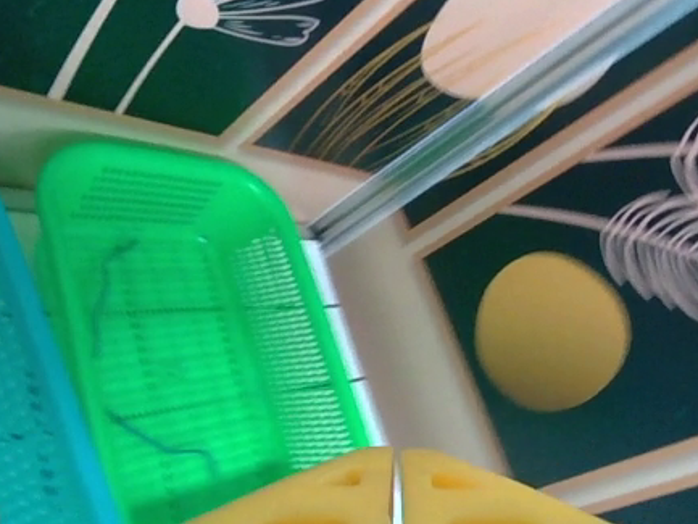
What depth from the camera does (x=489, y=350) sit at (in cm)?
76.5

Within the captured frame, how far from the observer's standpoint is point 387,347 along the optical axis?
857 mm

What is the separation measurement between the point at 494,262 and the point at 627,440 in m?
0.247

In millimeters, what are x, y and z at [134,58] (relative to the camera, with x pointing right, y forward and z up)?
(-170, 511, 161)

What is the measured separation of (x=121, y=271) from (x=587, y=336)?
489 mm

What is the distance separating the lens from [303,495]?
7.6 cm

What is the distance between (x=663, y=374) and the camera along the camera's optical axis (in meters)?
0.633

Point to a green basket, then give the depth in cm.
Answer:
(279, 271), 68.1 cm

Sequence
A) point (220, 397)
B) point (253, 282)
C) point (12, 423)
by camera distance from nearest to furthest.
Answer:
point (12, 423) < point (220, 397) < point (253, 282)

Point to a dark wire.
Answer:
(103, 286)

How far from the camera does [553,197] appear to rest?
0.717 m

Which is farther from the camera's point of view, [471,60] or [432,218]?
[432,218]

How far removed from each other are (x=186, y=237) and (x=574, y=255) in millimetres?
428

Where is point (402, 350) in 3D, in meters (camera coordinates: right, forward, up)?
(0.071, 0.843, -0.116)

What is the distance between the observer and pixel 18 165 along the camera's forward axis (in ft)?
1.891

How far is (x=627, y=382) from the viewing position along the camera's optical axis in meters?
0.656

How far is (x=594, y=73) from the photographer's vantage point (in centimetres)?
68.2

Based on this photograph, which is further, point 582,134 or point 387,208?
point 387,208

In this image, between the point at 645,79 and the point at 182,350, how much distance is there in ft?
1.807
